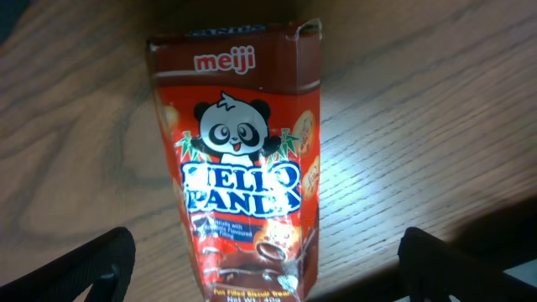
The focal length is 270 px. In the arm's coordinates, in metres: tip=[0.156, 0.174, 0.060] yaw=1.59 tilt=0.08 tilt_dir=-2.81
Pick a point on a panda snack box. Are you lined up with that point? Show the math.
Panda snack box: at (236, 75)
Spot straight below the gripper: (267, 203)
Error right in the image ≈ -0.013 m
Error up in the image ≈ 0.055 m
Image right, in the arm's axes = (cos(yaw), sin(yaw)) = (cos(1.59), sin(1.59)) = (-0.019, 1.000)
Image up, in the arm's axes = (-sin(yaw), cos(yaw)) = (-1.000, -0.019)
Move = error right × image right + error up × image up = -0.013 × (-0.019, 1.000) + 0.055 × (-1.000, -0.019) = (-0.055, -0.014) m
Goal = tip + move = (0.156, 0.174) + (-0.055, -0.014) = (0.101, 0.160) m
Length of the move = √((-0.055)² + (-0.014)²) = 0.057 m
Lined up (within 0.02 m)? 0.057 ≥ 0.02, so no
